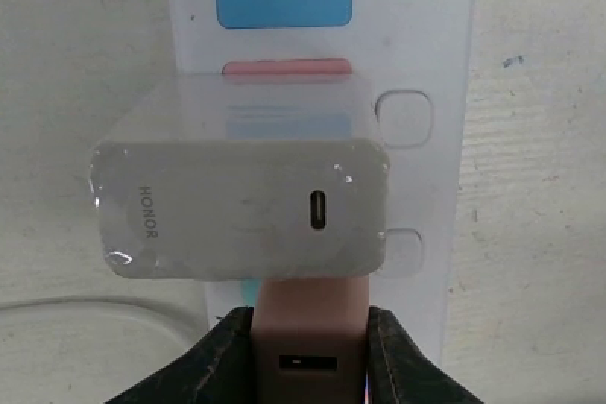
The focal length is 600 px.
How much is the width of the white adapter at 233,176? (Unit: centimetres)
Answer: 5.3 cm
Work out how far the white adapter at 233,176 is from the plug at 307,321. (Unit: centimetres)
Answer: 3.6 cm
